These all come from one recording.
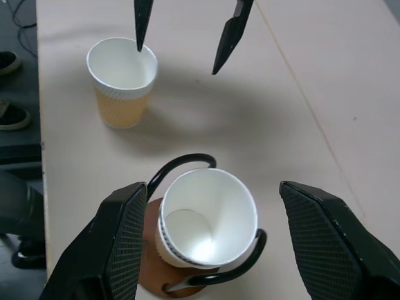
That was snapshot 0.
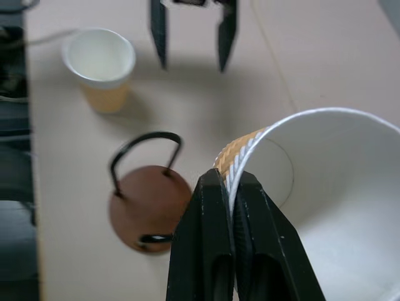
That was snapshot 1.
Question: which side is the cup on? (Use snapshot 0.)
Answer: Left.

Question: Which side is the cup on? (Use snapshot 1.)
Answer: Left.

